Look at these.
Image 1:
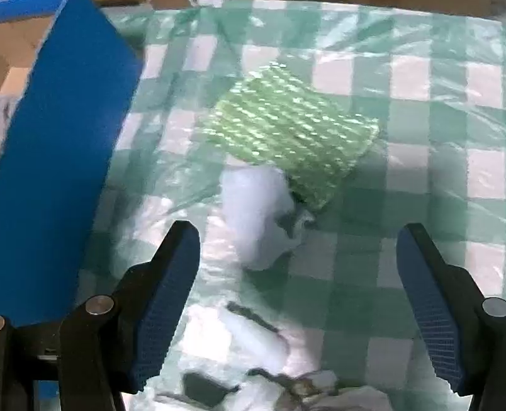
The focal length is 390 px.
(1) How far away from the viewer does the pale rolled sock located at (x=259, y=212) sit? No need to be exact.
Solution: 225 mm.
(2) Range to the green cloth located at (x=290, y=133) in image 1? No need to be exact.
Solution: 262 mm.
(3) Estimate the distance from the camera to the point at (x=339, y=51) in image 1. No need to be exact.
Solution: 275 mm.
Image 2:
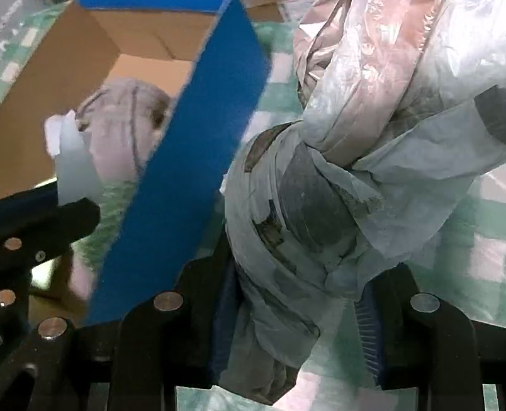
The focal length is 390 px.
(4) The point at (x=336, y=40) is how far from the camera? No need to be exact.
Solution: 81 mm.
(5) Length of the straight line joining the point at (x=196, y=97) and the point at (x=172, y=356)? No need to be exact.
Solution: 221 mm.
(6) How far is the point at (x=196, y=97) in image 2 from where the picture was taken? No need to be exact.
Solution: 266 mm.
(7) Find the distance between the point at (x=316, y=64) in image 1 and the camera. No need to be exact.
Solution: 280 mm.
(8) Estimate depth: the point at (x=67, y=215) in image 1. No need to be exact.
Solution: 266 mm.
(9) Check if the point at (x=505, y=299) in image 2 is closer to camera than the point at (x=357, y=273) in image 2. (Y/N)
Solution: N.
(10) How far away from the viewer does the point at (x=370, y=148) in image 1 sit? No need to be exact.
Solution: 263 mm.
